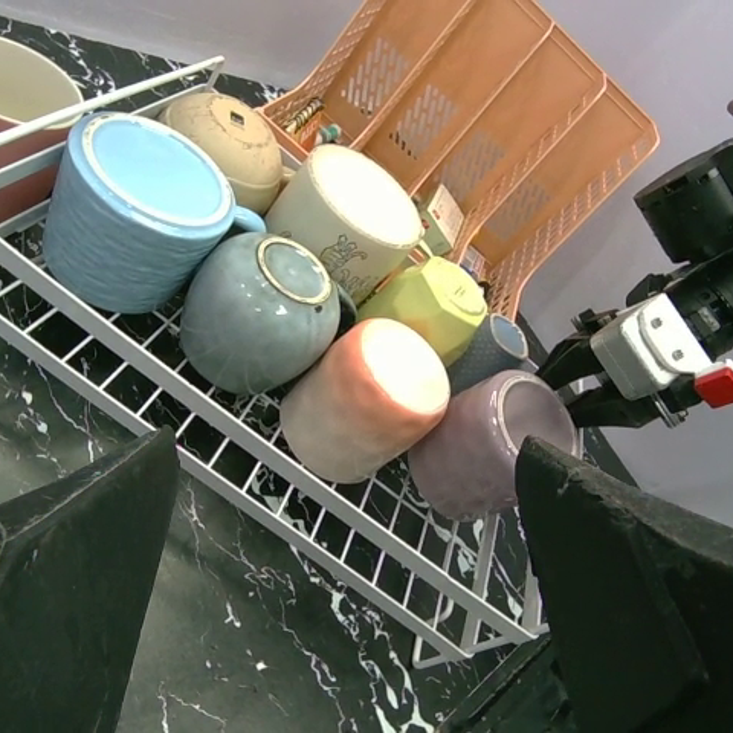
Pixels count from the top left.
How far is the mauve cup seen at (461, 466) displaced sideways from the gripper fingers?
In the left-right direction, the mauve cup seen at (461, 466) is displaced from the claw by 7.3 cm to the right.
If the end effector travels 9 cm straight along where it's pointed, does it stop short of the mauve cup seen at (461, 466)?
yes
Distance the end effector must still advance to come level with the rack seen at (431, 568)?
For the fingertips to be even with the rack seen at (431, 568), the arm must advance 5.0 cm.
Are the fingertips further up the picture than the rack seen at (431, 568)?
Yes.
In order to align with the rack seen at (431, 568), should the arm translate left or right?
The rack seen at (431, 568) lies to the gripper's right.
